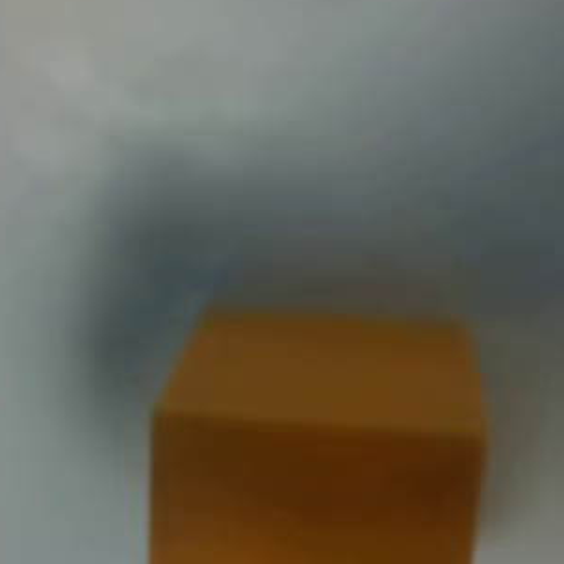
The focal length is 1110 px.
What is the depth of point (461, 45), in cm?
15.0
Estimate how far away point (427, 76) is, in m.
0.15
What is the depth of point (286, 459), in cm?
13.5
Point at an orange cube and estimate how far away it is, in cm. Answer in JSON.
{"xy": [318, 512], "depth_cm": 13.7}
